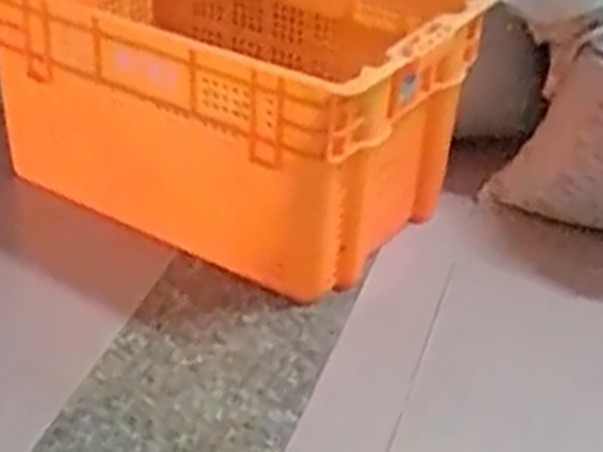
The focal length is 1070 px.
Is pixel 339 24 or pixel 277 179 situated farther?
pixel 339 24

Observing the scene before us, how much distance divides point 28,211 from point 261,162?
49.1cm

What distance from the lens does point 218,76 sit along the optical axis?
4.088ft

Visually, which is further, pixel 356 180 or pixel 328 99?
pixel 356 180

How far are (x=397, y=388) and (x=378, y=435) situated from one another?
0.301ft

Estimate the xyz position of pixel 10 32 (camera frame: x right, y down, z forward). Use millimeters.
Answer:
(-394, -262, 1427)

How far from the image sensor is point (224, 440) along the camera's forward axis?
117.3 cm

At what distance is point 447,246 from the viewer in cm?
178.2

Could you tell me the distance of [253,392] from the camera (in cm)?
124.5

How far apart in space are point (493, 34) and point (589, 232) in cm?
33.2

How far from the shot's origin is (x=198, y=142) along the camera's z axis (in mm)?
1332

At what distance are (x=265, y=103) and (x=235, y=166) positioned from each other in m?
0.124

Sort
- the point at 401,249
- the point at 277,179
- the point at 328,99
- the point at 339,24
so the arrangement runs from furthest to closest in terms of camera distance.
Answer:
the point at 401,249, the point at 339,24, the point at 277,179, the point at 328,99

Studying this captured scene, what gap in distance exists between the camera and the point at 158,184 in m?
1.419

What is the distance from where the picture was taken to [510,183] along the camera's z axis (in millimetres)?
1682

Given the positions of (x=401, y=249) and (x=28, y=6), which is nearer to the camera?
(x=28, y=6)

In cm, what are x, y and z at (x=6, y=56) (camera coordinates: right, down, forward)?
(-40.5, -23.3, 144.7)

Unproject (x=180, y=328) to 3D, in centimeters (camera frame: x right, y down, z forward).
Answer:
(-15.3, 13.0, 134.9)

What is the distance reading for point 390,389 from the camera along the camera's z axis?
75.95 inches

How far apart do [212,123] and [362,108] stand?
0.197 m

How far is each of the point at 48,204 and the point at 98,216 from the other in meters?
0.099

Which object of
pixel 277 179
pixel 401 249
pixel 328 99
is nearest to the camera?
pixel 328 99

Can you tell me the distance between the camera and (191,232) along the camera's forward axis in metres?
1.432
